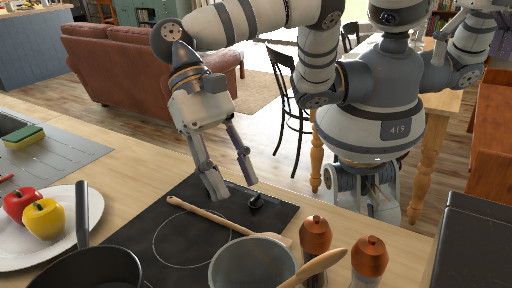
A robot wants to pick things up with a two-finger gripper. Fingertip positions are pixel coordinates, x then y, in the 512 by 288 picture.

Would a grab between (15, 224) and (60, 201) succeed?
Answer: Yes

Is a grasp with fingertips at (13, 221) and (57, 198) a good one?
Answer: No

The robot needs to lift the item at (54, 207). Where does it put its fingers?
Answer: [[20, 230], [60, 199]]

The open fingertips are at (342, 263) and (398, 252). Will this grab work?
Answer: Yes

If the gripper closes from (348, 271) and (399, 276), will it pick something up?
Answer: No

